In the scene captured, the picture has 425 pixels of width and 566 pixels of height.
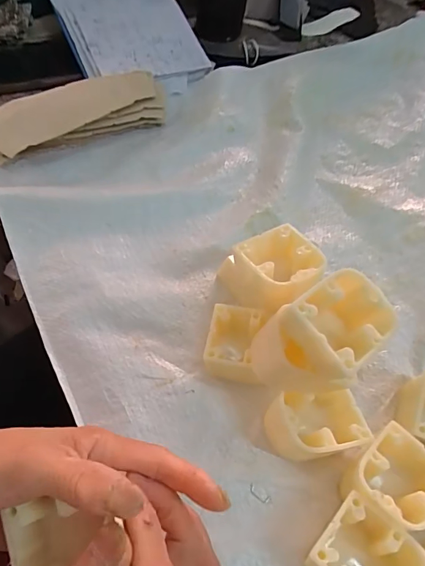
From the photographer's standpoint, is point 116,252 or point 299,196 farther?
point 299,196

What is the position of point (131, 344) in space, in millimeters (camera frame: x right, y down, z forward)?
(-66, 53, 307)

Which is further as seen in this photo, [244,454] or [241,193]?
[241,193]

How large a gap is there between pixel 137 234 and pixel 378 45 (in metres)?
0.47

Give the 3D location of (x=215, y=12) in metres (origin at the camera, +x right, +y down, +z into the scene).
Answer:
(-0.007, -0.378, 0.643)

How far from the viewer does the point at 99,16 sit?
0.55 m

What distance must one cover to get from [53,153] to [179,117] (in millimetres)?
147

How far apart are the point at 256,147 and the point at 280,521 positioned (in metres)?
0.37

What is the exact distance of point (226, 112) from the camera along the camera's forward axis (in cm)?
49.7

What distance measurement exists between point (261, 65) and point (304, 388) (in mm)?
454

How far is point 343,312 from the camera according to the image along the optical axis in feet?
0.84

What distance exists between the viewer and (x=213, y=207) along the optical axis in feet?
1.35

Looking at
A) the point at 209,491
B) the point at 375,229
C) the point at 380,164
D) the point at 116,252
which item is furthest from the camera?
the point at 380,164

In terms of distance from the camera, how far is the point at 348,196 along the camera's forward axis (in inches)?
17.84

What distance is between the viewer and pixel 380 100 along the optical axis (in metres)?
0.57

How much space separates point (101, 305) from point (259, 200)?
0.19 meters

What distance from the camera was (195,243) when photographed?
0.38 metres

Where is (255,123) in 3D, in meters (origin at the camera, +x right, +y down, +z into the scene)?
(0.041, -0.172, 0.496)

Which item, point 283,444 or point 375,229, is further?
point 375,229

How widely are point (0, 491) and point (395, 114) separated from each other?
57.5 centimetres

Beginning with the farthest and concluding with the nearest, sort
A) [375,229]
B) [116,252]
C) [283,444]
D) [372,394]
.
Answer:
[375,229]
[116,252]
[372,394]
[283,444]

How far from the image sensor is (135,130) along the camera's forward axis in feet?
1.51

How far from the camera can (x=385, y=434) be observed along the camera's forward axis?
0.27 m
